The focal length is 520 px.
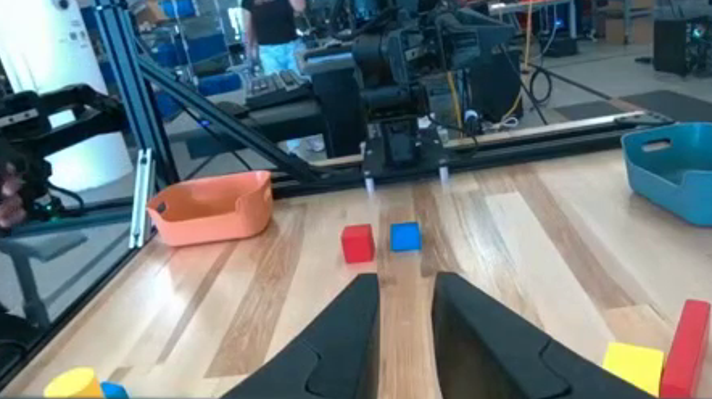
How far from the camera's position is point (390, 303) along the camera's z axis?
464 millimetres

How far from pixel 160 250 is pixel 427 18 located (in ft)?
1.436

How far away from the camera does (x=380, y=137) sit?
839 mm

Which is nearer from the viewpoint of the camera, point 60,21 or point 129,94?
point 129,94

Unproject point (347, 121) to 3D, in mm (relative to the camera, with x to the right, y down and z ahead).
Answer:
(-18, -167, 1125)

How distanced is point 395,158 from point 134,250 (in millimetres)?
379

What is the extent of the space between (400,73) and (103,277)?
0.423 meters

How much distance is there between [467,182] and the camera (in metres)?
0.717

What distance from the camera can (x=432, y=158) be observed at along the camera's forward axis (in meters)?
0.763

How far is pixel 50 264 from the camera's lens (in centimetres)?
69.3

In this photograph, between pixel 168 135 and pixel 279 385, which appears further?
pixel 168 135

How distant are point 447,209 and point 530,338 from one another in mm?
570

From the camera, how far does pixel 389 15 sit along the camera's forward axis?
2.080 ft

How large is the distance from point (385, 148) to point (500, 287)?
34.8 centimetres

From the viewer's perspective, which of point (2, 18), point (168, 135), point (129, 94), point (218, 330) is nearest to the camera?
point (218, 330)

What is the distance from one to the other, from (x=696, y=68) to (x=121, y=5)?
14.540 feet

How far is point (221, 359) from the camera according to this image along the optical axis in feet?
1.399

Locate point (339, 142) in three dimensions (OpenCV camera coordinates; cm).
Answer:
(-3.6, -12.4, 114.1)

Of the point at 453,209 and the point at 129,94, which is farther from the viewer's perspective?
the point at 129,94

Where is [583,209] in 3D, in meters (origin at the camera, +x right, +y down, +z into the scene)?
(0.251, 0.012, 0.572)

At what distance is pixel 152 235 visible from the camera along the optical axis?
73.3 cm

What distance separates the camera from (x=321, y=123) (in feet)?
3.684

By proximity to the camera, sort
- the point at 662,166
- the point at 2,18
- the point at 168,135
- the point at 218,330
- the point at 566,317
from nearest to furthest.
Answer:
the point at 566,317, the point at 218,330, the point at 662,166, the point at 168,135, the point at 2,18
